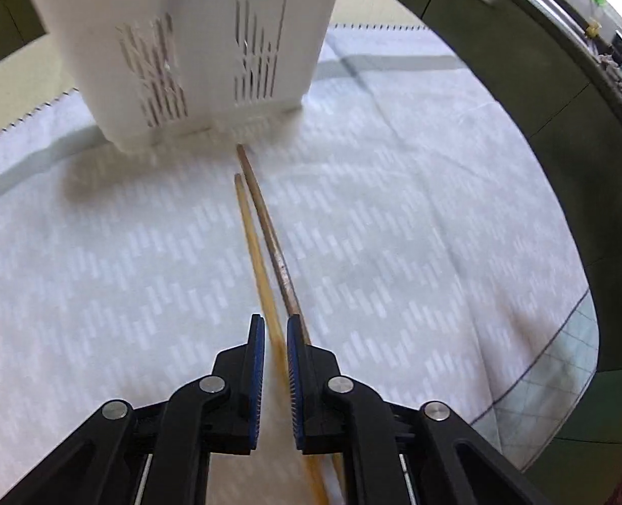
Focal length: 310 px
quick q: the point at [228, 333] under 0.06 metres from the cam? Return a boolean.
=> False
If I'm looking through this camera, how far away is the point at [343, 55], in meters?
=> About 0.233 metres.
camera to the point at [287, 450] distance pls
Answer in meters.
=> Its depth is about 0.142 metres.
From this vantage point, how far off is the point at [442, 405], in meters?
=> 0.071 metres, roughly.
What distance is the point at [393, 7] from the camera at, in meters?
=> The depth is 0.292 metres.
